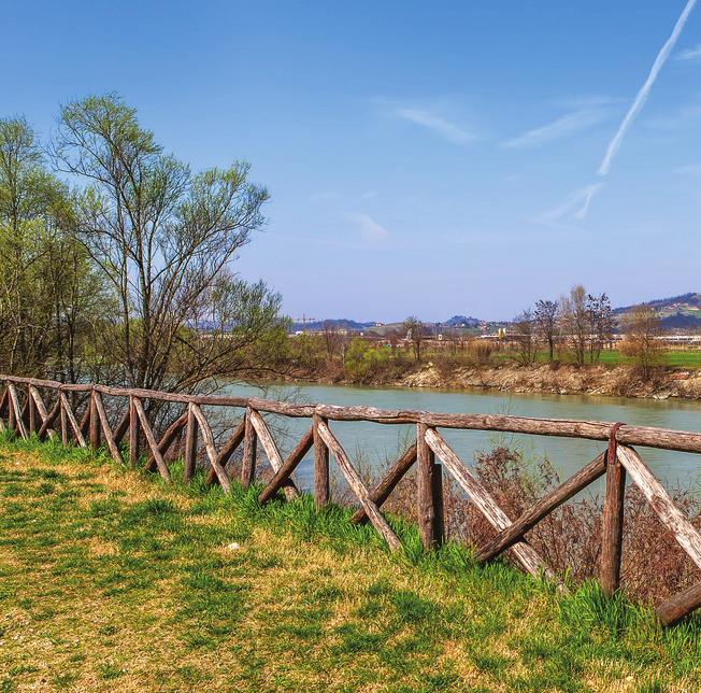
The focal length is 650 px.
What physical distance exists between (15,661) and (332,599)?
214cm

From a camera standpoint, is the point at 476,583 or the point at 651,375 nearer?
the point at 476,583

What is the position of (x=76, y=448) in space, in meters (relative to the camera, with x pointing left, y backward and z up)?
(4.82, -11.47, -1.79)

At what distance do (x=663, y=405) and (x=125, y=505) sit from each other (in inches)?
1628

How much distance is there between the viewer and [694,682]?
3.54 meters

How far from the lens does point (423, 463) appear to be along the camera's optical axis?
5.78 meters

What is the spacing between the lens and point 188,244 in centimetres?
1806

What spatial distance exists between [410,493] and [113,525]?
5046 mm

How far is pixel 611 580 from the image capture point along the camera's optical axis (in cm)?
444

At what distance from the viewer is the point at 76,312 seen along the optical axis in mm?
18750

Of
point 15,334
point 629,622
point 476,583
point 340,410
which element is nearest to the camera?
point 629,622

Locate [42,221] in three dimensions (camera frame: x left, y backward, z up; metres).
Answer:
(8.10, -17.11, 3.29)

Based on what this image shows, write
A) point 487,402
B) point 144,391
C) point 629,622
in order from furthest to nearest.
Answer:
1. point 487,402
2. point 144,391
3. point 629,622

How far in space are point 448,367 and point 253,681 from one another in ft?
198

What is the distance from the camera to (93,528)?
696 cm

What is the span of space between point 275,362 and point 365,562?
13603mm

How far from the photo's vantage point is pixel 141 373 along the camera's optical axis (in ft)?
59.4

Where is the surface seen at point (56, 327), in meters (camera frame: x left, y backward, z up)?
(8.54, -18.91, 0.55)

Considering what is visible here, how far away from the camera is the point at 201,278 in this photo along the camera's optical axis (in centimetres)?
1825

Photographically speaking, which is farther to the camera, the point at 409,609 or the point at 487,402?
the point at 487,402

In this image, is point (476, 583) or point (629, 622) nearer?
point (629, 622)

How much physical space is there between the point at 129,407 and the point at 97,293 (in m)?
9.52

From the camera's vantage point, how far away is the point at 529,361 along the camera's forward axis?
61938 mm
